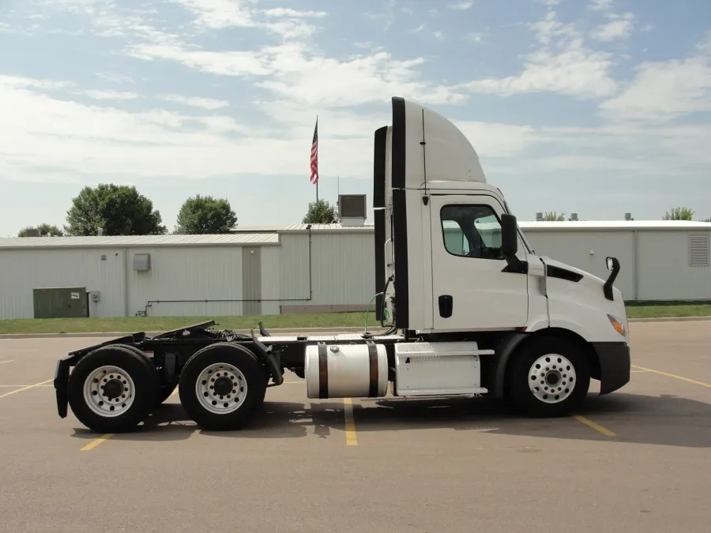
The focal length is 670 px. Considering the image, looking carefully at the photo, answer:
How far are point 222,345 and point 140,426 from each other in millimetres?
1603

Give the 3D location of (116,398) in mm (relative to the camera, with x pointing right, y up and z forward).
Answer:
(-2844, -1570, 7953)

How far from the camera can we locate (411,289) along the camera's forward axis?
8305 millimetres

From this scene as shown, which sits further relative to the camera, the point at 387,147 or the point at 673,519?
the point at 387,147

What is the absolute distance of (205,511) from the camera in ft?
17.1

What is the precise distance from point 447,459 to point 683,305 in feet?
81.7

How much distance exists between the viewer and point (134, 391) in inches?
309

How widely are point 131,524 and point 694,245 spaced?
103 ft

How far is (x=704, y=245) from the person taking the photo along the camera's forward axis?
1222 inches

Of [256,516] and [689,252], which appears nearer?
[256,516]

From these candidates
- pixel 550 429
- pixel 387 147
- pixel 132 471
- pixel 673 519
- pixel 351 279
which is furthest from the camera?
pixel 351 279

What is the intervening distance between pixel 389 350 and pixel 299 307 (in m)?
20.9

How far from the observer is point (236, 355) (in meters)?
7.88

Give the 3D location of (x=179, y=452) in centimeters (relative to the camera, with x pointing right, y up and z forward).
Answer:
(-186, -196, 706)

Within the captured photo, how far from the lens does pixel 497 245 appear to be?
8320mm

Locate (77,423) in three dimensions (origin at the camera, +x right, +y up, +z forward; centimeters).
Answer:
(-358, -202, 859)

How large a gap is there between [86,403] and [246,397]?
1877 mm

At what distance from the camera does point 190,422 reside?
28.2 feet

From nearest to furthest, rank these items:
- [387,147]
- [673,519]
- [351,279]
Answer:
1. [673,519]
2. [387,147]
3. [351,279]

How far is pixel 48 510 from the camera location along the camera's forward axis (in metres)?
5.29

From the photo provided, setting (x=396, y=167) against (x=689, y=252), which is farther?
(x=689, y=252)

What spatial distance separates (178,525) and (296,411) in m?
4.31

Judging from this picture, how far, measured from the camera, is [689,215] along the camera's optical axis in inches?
3147
